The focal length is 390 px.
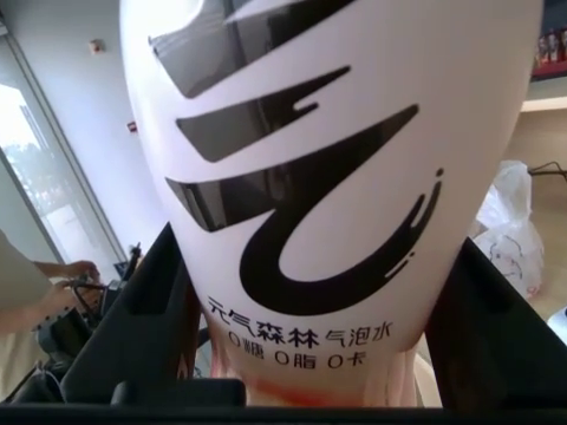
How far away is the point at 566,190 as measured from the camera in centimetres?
64.9

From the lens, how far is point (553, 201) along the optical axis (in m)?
0.637

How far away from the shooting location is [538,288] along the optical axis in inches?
18.14

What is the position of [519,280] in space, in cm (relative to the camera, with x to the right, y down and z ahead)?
(28.0, 8.1, 45.8)

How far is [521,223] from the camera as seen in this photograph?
48.3 centimetres

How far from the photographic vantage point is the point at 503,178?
0.533m

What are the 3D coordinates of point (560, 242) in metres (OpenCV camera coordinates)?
(0.380, 0.042, 0.530)

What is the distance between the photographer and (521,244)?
0.471 meters

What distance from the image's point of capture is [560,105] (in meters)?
0.586

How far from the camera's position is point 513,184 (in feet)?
1.722

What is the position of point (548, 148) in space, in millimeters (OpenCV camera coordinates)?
(500, -121, 728)

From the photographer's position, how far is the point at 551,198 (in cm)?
64.8
